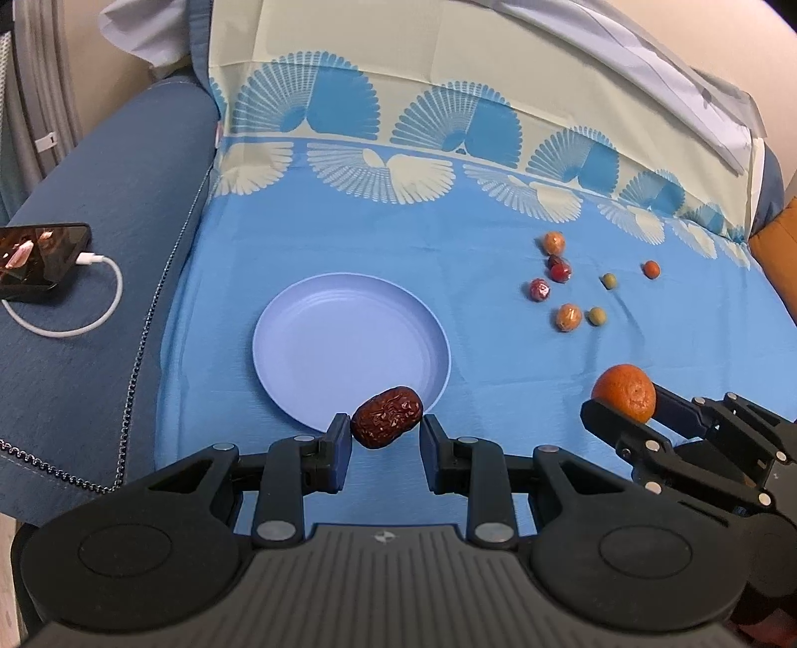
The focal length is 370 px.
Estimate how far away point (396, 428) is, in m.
0.145
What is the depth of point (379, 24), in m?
0.468
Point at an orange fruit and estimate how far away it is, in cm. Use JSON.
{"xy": [623, 388], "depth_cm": 15.9}
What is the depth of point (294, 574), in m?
0.048
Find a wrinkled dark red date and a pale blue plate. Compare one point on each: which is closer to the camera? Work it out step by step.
Wrinkled dark red date: pixel (394, 410), depth ≈ 14.8 cm
Pale blue plate: pixel (338, 338), depth ≈ 39.1 cm
Comparison: 14.8 < 39.1
Closer: wrinkled dark red date
